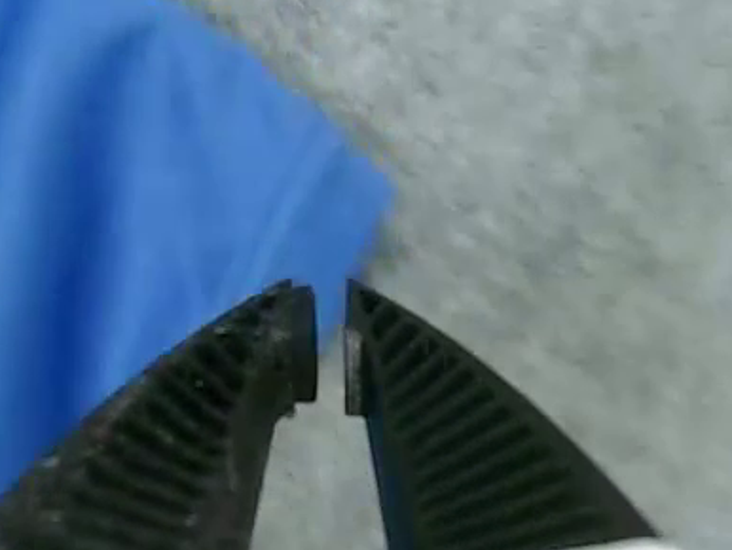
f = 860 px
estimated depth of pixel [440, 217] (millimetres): 234
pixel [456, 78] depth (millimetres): 231
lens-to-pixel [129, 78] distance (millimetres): 200
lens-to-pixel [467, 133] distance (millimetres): 234
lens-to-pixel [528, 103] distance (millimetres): 240
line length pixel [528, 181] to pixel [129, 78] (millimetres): 112
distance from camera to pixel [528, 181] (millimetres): 242
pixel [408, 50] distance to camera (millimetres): 225
